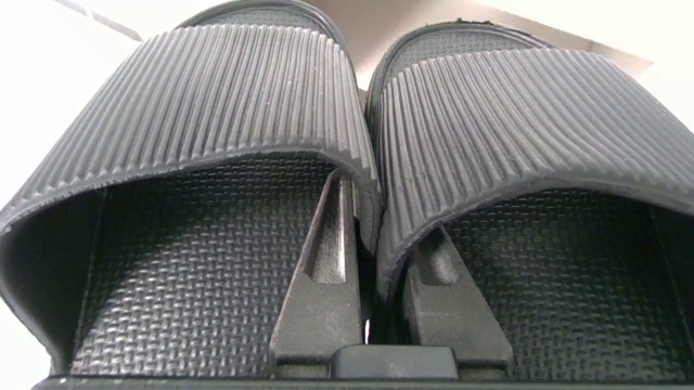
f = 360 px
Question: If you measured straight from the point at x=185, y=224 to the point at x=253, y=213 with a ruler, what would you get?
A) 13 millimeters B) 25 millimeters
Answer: B) 25 millimeters

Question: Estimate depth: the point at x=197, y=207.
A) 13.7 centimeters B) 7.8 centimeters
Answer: A) 13.7 centimeters

